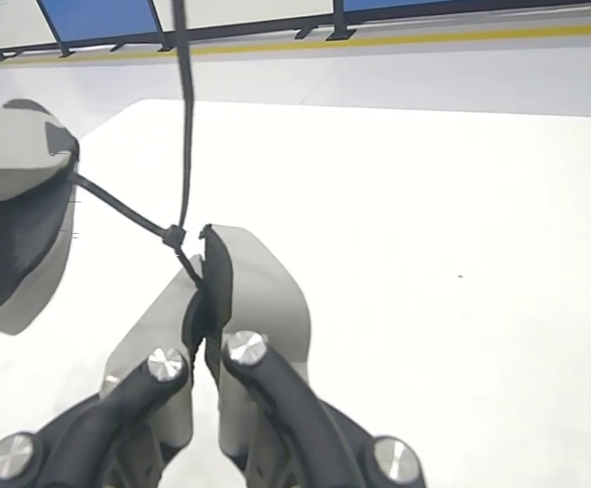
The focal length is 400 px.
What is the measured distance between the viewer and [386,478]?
0.069 metres

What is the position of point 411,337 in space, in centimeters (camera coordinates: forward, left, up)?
(26.5, -7.2, -6.1)

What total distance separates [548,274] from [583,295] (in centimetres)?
2.1

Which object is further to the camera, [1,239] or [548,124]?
[548,124]

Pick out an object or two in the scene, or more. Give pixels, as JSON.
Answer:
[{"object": "small knot-like bump", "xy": [173, 235]}, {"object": "thin black zip tie", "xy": [189, 108]}]

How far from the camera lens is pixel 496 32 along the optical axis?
183.3 cm

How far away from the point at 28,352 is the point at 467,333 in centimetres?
32.9

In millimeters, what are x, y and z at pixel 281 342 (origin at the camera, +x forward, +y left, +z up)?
(95, 4, -24)

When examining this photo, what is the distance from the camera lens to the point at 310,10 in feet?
6.937

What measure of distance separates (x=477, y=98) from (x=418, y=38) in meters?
0.575

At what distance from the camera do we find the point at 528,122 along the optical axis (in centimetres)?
40.3

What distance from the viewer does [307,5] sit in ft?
6.896

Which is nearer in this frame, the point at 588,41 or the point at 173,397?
the point at 173,397

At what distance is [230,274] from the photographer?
0.102 metres

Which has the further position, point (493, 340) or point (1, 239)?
point (493, 340)

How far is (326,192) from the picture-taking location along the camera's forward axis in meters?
0.379

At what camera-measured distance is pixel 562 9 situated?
1.840 m

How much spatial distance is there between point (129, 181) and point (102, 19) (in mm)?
3011
